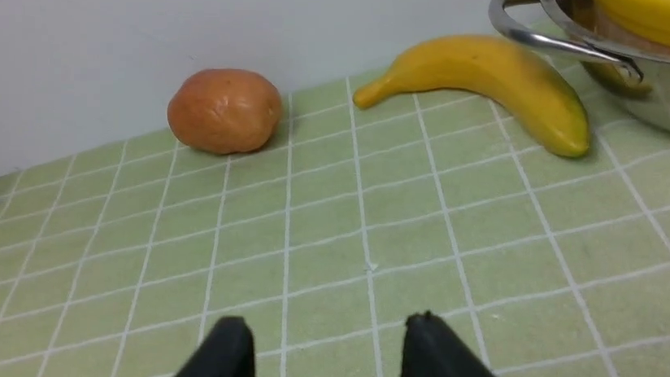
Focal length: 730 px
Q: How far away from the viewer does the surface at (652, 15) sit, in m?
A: Roughly 0.37 meters.
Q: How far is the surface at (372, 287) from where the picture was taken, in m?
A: Roughly 0.38 meters.
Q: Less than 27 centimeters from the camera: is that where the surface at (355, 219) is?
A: No.
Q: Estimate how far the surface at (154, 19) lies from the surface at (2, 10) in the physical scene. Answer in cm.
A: Roughly 11 centimeters.
